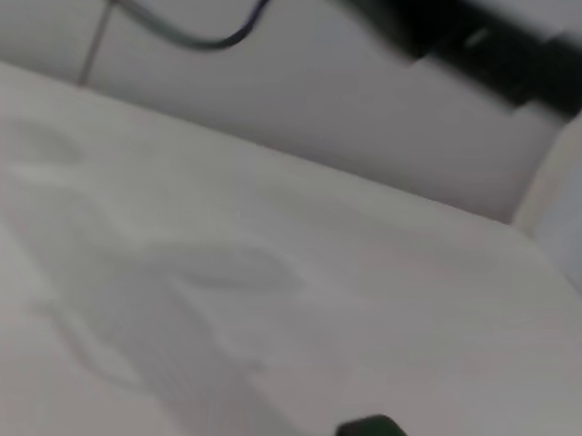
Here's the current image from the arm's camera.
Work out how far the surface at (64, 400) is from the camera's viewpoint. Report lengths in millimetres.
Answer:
Its depth is about 387 millimeters.
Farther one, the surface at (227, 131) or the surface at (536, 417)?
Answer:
Farther: the surface at (227, 131)
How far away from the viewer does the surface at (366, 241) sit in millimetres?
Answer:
It's roughly 639 millimeters from the lens.
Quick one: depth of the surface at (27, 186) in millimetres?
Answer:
Its depth is about 530 millimeters.
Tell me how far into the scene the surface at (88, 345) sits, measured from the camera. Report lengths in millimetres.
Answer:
That's 424 millimeters.
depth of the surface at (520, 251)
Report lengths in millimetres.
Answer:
About 738 millimeters from the camera.
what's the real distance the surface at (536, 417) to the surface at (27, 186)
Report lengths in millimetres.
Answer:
Estimated: 296 millimeters.
